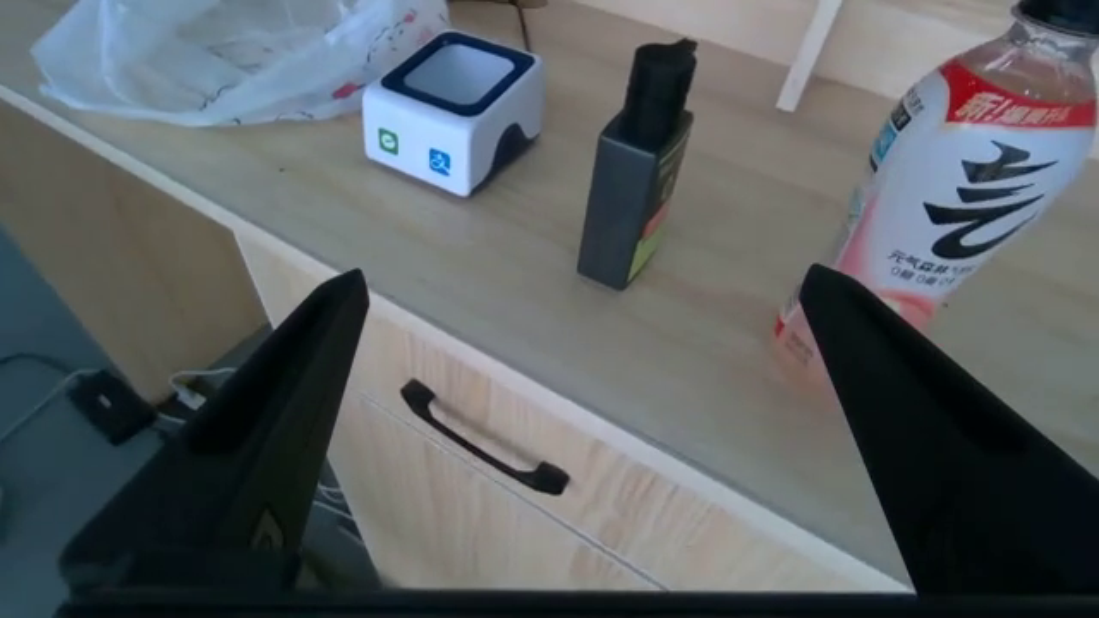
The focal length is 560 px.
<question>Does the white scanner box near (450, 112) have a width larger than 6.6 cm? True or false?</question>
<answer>True</answer>
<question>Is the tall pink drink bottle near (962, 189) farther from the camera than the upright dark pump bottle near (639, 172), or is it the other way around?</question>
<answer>The upright dark pump bottle</answer>
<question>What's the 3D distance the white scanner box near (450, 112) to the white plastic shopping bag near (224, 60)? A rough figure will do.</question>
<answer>28 cm</answer>
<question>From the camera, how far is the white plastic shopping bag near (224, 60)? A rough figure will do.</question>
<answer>51 cm</answer>
